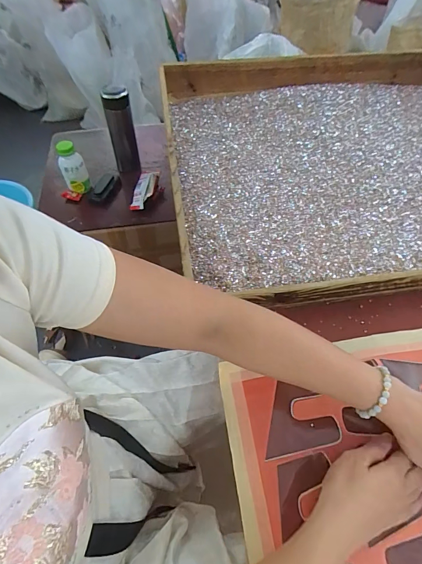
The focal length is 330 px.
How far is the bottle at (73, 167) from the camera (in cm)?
83.1
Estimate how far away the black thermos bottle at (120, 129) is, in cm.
87.3
